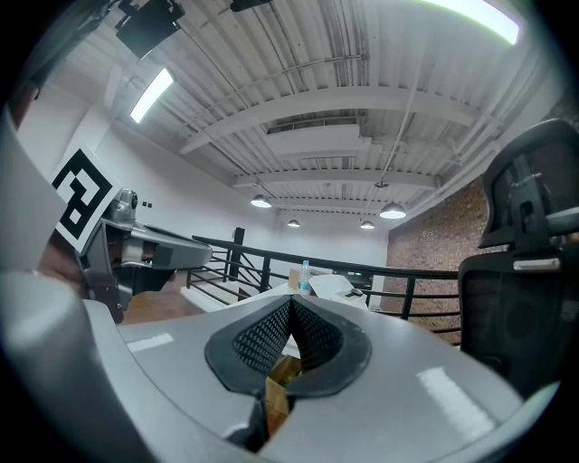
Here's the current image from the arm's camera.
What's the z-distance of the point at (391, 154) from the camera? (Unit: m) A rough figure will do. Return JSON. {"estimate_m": 1.65}
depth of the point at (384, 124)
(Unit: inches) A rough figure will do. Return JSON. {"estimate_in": 59}
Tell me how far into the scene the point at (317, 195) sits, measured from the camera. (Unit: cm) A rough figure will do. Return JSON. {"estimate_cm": 491}
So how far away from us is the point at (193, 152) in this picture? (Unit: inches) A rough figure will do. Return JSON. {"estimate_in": 110}
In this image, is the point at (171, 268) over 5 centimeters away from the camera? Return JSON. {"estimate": true}
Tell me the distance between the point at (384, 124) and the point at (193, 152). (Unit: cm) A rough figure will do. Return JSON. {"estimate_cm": 414}
